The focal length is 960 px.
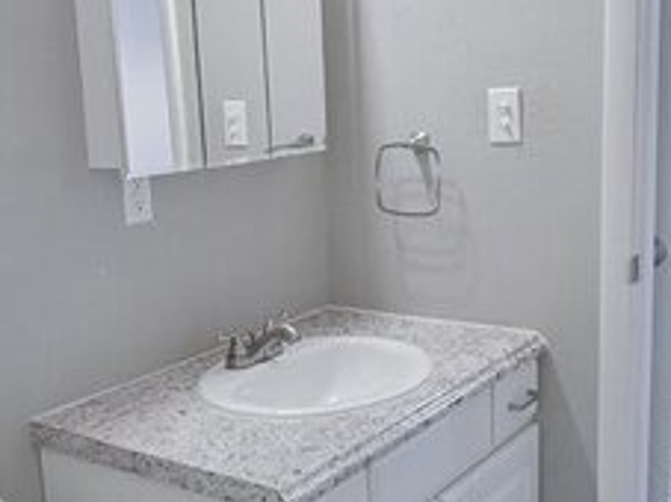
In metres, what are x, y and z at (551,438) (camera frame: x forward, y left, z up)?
(2.14, -0.49, -0.43)

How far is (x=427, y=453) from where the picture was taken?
5.59 feet

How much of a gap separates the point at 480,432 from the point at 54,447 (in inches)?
31.7

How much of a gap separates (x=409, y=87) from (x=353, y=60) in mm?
160

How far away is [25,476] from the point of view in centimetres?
168

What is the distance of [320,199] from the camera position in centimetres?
234

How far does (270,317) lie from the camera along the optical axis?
2.21 meters

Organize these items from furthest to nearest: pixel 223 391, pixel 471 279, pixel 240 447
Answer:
pixel 471 279 > pixel 223 391 > pixel 240 447

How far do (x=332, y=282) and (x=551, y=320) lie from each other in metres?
0.58

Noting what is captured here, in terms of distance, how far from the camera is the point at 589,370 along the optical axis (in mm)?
2052

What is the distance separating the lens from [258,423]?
163cm

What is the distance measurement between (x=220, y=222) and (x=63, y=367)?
481mm

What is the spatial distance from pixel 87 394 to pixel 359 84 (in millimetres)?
954

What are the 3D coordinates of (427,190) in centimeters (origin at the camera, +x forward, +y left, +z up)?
(221, -22, 14)

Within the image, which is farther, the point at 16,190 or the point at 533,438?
the point at 533,438

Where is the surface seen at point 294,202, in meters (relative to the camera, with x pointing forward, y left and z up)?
(2.26, 0.09, 0.11)

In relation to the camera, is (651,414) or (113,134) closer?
(113,134)

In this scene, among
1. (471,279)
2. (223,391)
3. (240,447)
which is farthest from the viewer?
(471,279)

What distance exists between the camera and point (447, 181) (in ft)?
7.13

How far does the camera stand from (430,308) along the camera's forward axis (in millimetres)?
2253

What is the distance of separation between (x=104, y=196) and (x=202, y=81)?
0.94ft

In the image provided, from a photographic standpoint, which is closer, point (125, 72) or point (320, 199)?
point (125, 72)

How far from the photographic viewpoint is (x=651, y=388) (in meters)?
2.18
